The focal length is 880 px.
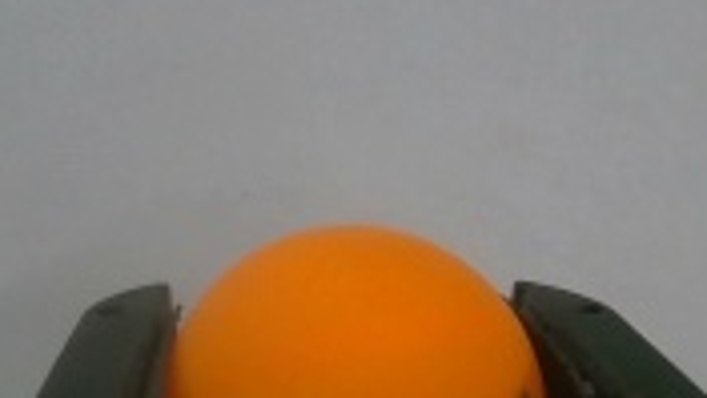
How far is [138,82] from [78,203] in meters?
0.03

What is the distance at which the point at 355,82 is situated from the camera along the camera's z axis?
0.554 ft

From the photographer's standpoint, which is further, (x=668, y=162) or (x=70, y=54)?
(x=668, y=162)

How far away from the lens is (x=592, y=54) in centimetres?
18.9

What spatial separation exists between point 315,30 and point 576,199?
0.06 metres

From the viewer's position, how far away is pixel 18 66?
0.15 meters

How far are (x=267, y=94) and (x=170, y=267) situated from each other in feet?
0.13

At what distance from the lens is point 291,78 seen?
16.5 cm

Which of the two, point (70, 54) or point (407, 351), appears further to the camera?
point (70, 54)

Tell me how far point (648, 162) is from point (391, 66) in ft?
0.17

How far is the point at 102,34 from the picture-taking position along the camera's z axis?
0.16m

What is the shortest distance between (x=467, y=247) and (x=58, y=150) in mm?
72

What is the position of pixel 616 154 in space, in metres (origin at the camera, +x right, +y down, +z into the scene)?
(0.050, -0.008, 0.177)

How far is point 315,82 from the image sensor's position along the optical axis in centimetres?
16.6

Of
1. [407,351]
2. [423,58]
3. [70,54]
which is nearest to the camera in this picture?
[407,351]

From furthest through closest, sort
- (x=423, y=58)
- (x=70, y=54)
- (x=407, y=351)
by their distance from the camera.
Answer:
(x=423, y=58) > (x=70, y=54) > (x=407, y=351)

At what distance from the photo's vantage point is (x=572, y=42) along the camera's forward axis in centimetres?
19.0

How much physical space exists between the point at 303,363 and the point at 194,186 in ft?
0.28

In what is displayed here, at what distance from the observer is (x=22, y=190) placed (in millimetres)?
138

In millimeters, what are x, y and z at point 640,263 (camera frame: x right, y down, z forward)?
(51, 12, 164)

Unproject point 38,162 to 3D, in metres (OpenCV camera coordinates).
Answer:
(-0.053, -0.006, 0.142)

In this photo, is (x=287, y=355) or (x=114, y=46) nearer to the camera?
(x=287, y=355)

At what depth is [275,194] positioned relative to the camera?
0.15m
